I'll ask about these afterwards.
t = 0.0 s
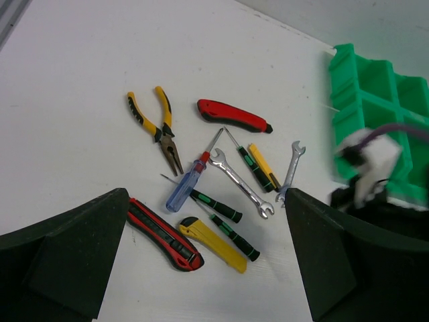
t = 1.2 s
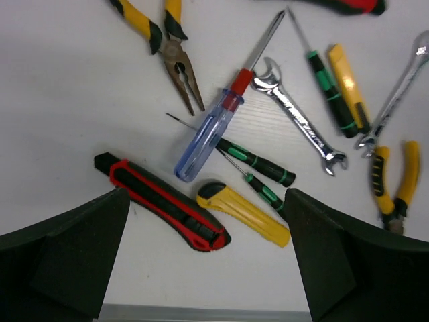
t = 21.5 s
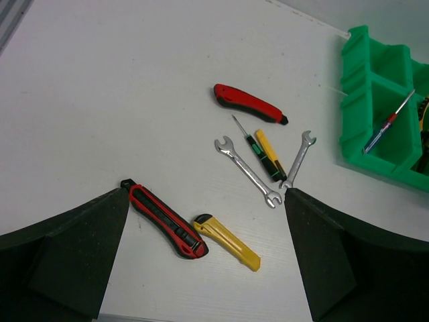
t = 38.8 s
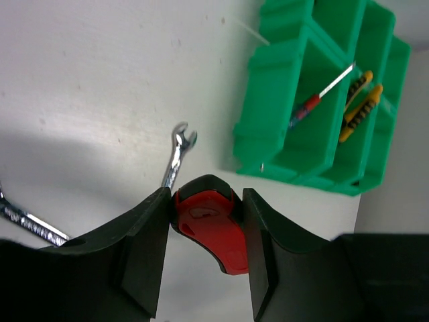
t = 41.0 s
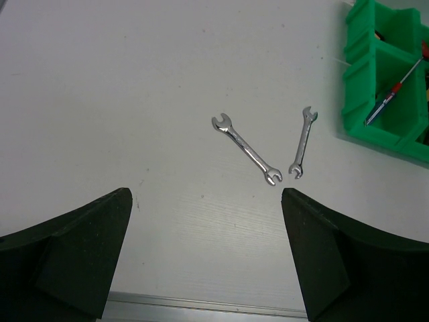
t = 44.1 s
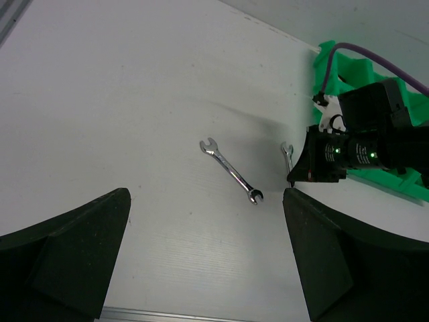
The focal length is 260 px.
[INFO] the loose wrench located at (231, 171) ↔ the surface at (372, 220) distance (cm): 34.9
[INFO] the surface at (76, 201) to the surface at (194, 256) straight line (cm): 19.2
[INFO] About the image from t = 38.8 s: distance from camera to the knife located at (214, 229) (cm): 13.8
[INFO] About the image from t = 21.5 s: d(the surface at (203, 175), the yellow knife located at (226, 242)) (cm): 11.1
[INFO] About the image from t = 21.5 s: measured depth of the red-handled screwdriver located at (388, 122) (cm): 53.2
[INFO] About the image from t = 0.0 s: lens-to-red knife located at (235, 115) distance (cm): 47.7
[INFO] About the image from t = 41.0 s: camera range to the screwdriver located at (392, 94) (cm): 51.1
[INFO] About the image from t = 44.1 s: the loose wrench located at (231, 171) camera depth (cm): 48.0
